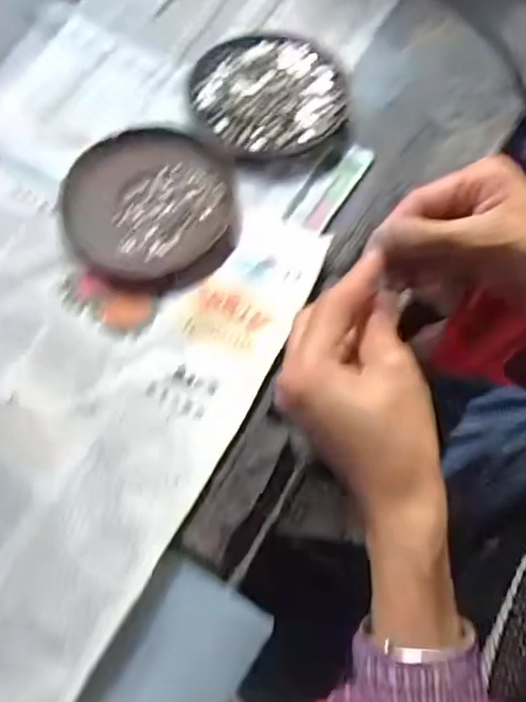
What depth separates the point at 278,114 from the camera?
1.226 ft

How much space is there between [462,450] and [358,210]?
0.610ft

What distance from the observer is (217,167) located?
37.2 cm

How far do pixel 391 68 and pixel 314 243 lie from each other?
0.160m

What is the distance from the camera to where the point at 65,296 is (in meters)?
0.344

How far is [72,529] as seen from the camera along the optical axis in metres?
0.300

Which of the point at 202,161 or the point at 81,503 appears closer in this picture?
the point at 81,503

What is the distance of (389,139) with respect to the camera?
15.06 inches

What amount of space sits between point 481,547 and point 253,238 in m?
0.256

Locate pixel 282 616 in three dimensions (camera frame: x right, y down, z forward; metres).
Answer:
(0.017, 0.229, 0.479)

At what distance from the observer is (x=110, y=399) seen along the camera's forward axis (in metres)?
0.318

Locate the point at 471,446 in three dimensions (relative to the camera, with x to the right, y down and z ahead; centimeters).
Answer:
(15.0, 6.9, 40.1)

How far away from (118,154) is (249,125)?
9.0 cm

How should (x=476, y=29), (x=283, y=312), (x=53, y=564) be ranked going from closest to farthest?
(x=53, y=564)
(x=283, y=312)
(x=476, y=29)

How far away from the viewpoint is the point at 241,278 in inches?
13.70

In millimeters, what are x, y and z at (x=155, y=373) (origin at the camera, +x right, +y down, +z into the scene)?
(-64, 13, 328)

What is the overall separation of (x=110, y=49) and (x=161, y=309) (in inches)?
8.42

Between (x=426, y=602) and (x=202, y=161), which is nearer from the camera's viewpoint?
(x=426, y=602)

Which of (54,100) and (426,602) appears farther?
(54,100)

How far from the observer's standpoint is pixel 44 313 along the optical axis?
13.47 inches

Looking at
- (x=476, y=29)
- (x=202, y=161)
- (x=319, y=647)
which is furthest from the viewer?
(x=319, y=647)

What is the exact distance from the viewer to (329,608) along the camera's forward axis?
480mm

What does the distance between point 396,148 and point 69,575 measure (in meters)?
0.334
